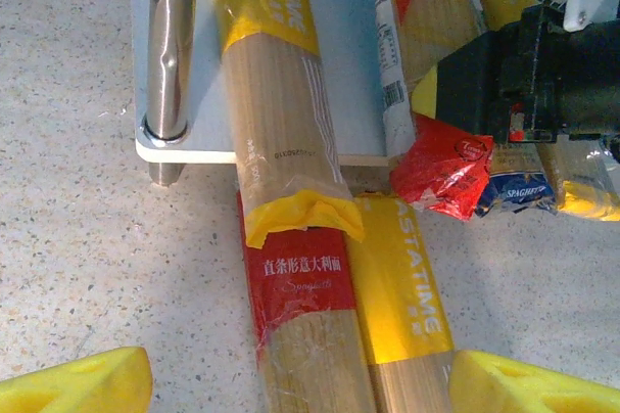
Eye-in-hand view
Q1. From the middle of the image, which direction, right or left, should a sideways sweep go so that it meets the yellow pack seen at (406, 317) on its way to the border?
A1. Right.

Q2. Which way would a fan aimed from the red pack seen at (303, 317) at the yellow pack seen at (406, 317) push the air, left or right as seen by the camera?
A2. Right.

